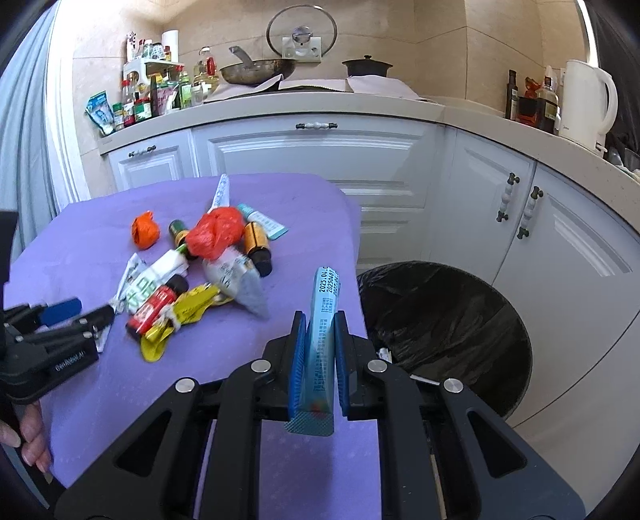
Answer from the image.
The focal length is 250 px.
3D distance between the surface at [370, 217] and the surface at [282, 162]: 34.9 cm
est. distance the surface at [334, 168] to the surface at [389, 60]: 78.9 cm
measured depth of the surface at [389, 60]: 89.8 cm
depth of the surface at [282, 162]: 70.2 cm
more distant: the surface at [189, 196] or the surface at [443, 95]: The surface at [443, 95]
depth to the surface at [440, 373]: 30.0 cm
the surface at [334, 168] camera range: 72.2 cm
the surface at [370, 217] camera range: 83.5 cm
